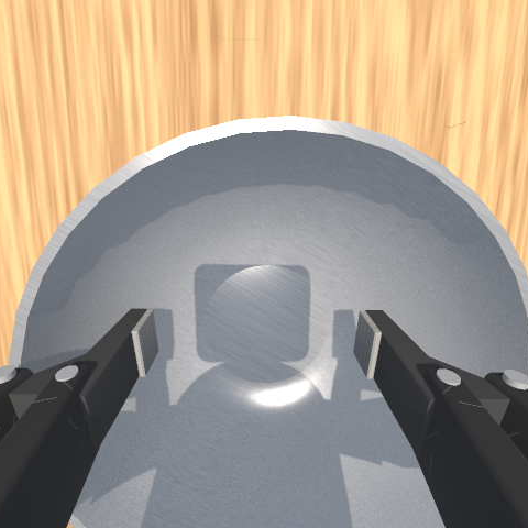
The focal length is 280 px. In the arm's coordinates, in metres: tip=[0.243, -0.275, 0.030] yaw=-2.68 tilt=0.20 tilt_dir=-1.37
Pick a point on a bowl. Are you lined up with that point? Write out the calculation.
Bowl: at (273, 321)
Where the gripper would land: (252, 306)
Error right in the picture: about 0.010 m
Error up in the picture: about -0.007 m
Picture right, in the arm's axes = (cos(yaw), sin(yaw)) = (cos(-2.68), sin(-2.68)) = (-0.895, -0.445)
Picture up, in the arm's axes = (-sin(yaw), cos(yaw)) = (0.445, -0.895)
Move = error right * picture right + error up * picture up = 0.010 * (-0.895, -0.445) + (-0.007) * (0.445, -0.895) = (-0.012, 0.002) m
Goal = tip + move = (0.243, -0.275) + (-0.012, 0.002) = (0.231, -0.273) m
Distance to move = sqrt((-0.012)^2 + 0.002^2) = 0.012 m
Lined up (within 0.02 m)? 0.012 < 0.02, so yes
